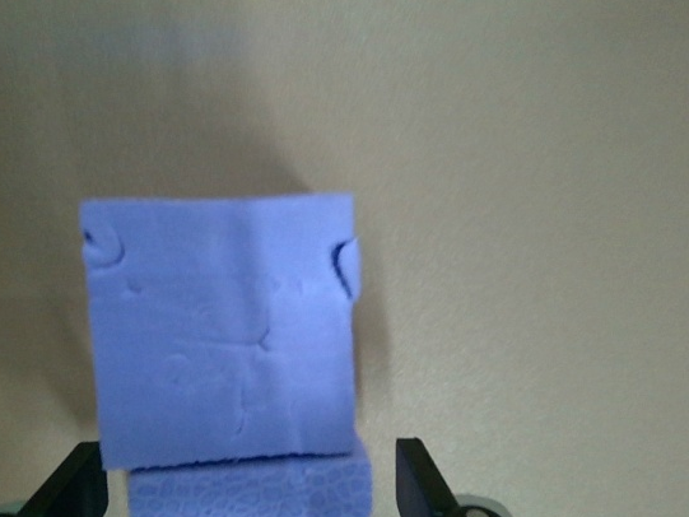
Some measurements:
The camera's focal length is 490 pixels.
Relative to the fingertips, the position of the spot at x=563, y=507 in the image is lower.
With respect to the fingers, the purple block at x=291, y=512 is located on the right.
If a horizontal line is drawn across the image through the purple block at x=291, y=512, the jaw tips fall above it.
